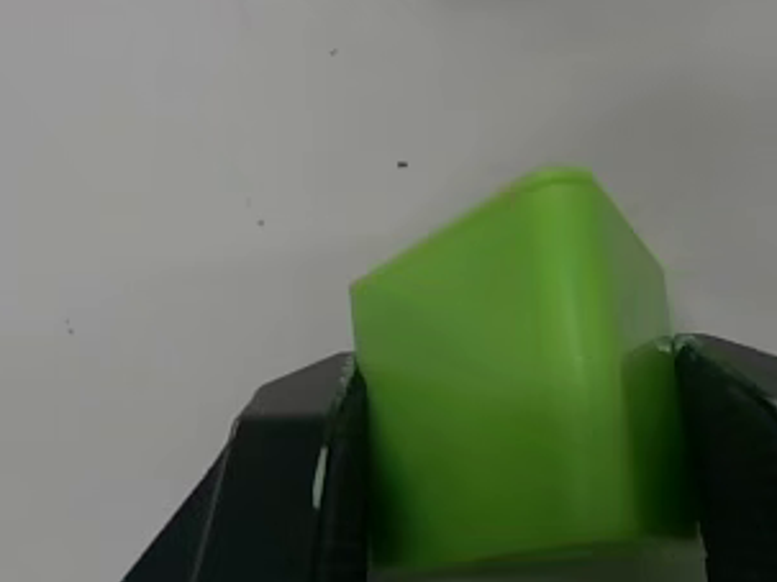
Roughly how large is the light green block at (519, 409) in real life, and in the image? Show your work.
Real size: about 3.0 cm
Opposite edges: (497, 196), (536, 558)
Apparent size = sqrt((536 - 497)^2 + (558 - 196)^2) = 364 px
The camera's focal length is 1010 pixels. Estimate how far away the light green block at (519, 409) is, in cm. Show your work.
Distance = focal length * real size / apparent size = 1010 * 3.0 / 364 = 8.3 cm
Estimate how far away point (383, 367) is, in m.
0.091
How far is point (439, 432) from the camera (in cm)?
8.5
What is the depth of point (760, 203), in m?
0.106
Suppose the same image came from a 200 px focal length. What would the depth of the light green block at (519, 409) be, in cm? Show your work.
Distance = focal length * real size / apparent size = 200 * 3.0 / 364 = 1.6 cm
